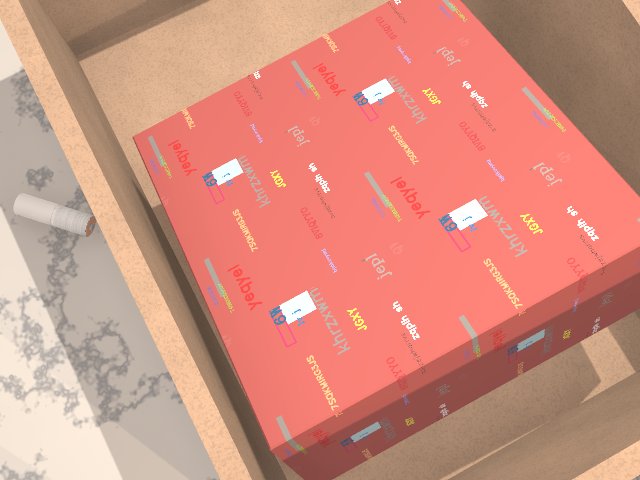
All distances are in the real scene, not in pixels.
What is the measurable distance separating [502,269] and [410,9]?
0.546ft

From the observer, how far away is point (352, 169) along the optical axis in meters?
0.369

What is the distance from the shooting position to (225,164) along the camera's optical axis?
388mm

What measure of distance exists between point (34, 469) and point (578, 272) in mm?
335

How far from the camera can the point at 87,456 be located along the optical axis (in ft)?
1.483

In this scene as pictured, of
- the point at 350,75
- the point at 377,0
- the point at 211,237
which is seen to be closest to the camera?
the point at 211,237

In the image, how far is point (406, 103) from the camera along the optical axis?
38.1 cm

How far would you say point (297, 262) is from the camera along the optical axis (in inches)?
13.81

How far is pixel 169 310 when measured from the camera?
0.302 m

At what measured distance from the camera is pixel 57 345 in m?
0.468

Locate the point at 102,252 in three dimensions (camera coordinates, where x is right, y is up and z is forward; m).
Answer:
(-0.140, -0.008, 0.482)

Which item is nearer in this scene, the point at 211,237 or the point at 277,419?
the point at 277,419

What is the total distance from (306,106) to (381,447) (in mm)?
180

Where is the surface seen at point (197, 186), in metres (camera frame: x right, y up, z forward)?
(-0.063, 0.028, 0.385)

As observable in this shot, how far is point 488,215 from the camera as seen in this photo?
34.1cm

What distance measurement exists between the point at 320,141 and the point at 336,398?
0.135m

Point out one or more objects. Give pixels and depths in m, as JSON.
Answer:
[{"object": "battery", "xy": [54, 214], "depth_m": 0.474}]

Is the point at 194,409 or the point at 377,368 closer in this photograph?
the point at 194,409
